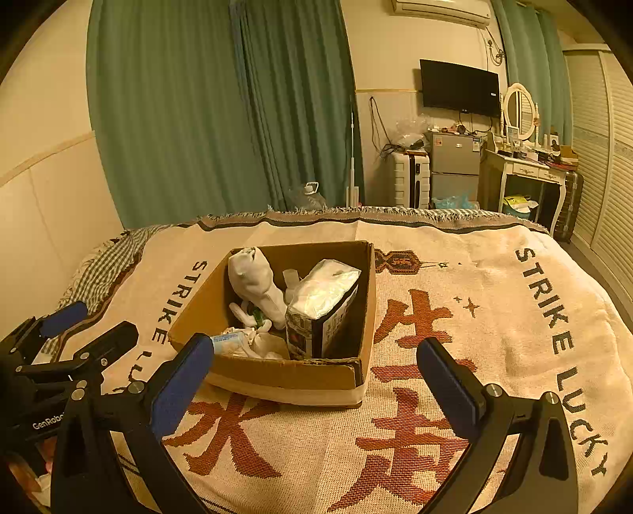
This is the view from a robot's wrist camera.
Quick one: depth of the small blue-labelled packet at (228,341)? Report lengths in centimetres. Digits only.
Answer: 25.9
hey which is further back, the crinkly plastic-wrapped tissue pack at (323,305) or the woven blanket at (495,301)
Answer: woven blanket
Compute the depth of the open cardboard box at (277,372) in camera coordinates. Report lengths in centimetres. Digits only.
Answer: 19.7
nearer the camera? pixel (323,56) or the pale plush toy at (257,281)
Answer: pale plush toy at (257,281)
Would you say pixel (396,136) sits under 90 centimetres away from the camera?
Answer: No.
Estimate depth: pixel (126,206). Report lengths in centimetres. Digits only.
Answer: 81.8
